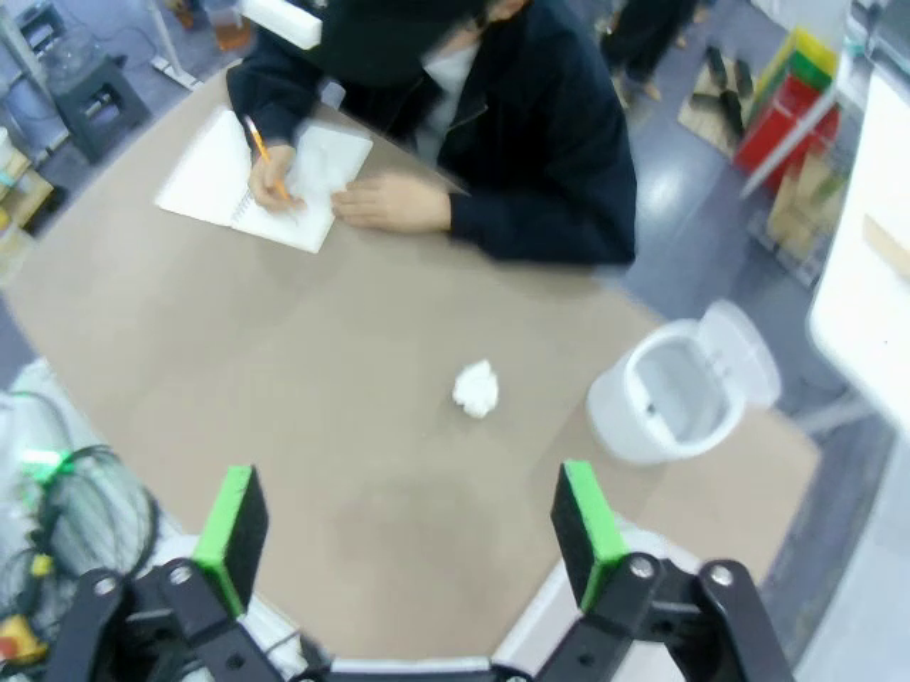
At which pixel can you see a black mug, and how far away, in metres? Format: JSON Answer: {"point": null, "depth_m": null}
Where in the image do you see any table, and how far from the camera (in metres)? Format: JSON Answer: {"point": [286, 357], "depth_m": 0.628}
